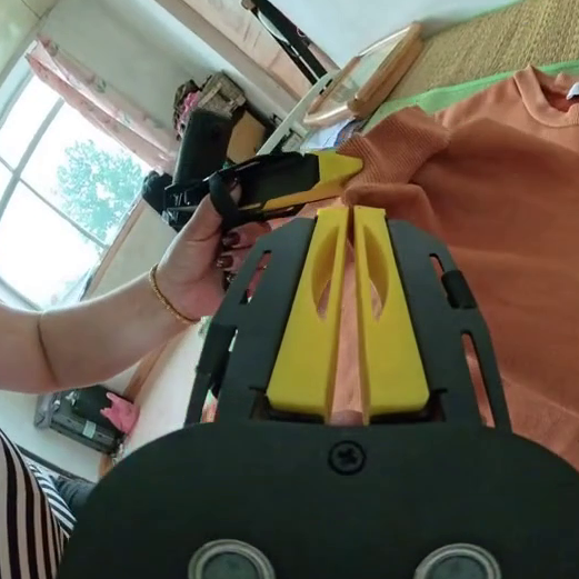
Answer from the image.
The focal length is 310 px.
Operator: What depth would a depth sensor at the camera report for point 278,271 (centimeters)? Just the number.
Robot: 9.1
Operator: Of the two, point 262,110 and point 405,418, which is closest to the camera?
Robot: point 405,418
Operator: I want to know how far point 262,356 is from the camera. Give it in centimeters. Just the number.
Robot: 7.5
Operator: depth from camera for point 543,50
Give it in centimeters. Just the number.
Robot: 25.0
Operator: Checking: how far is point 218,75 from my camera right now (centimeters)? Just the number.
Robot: 201.3
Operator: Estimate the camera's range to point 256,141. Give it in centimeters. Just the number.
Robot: 241.8
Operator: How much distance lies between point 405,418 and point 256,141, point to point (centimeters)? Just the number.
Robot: 267.9
